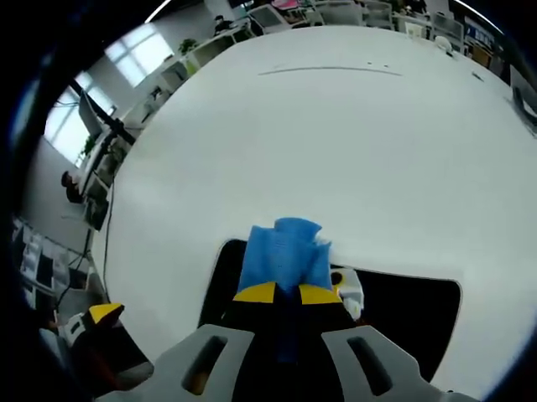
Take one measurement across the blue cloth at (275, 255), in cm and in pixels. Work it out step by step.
Actual span ≈ 5.8 cm
Edges: (245, 255), (328, 255)
Span in the image = 328 - 245 = 83 px
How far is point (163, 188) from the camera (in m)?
0.245
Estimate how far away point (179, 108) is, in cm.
38.6
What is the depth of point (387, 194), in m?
0.140
